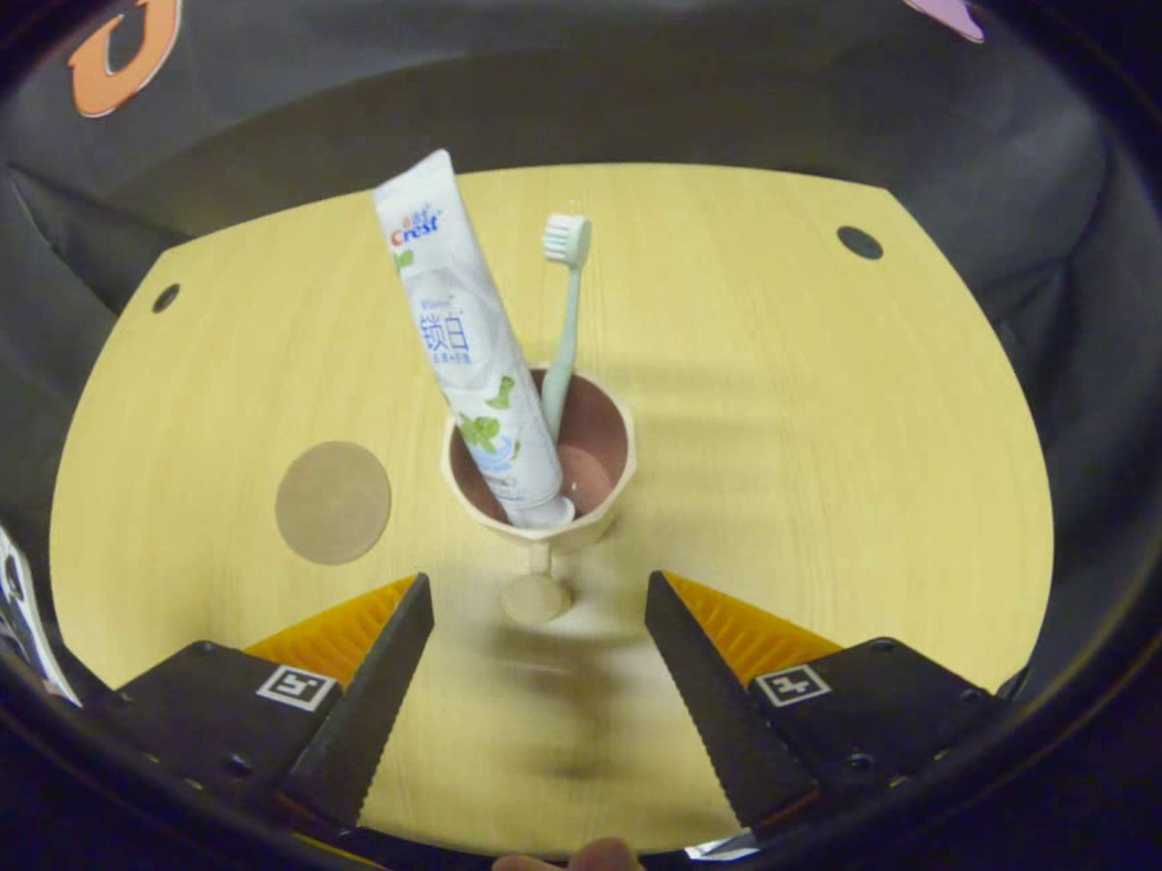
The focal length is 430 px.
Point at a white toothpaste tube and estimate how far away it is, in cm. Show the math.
Pixel: (468, 341)
Opposite edges: (431, 363), (513, 332)
Size in the image = √((513 − 431)² + (363 − 332)²) = 88 px
Actual size ≈ 3.1 cm
Depth = focal length × actual size / size in the image = 430 × 3.1 / 88 = 15.1 cm
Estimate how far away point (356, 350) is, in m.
0.310
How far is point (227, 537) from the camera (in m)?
0.242
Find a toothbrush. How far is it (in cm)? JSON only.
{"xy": [566, 230], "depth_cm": 14.3}
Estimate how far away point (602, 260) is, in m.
0.333
